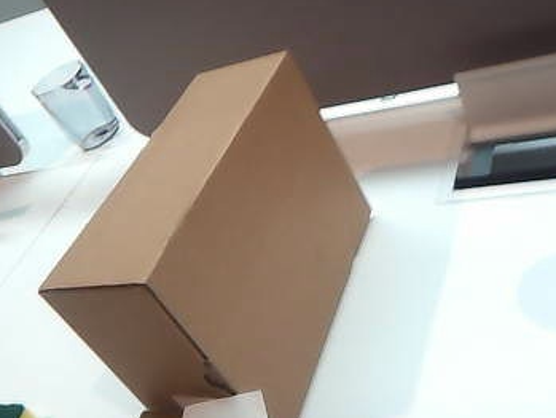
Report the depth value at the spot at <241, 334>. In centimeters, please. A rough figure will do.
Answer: 46
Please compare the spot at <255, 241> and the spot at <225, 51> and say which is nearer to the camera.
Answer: spot at <255, 241>
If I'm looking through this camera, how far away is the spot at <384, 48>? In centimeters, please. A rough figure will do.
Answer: 69
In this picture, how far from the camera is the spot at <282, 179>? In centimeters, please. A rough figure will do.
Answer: 52
